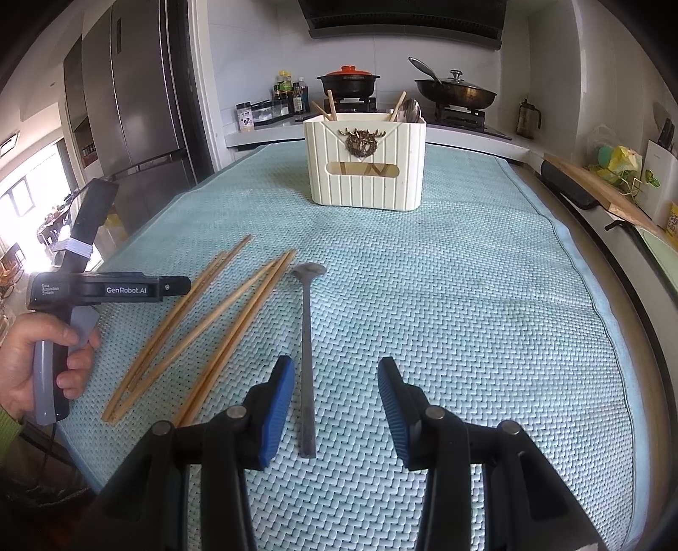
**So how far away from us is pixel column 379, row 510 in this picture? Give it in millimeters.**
~107 millimeters

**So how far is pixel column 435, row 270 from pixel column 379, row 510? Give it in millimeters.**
~216 millimeters

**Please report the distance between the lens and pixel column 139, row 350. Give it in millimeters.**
~194 millimeters

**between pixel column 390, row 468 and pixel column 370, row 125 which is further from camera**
Pixel column 370, row 125

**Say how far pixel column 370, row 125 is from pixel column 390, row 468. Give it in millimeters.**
~335 millimeters

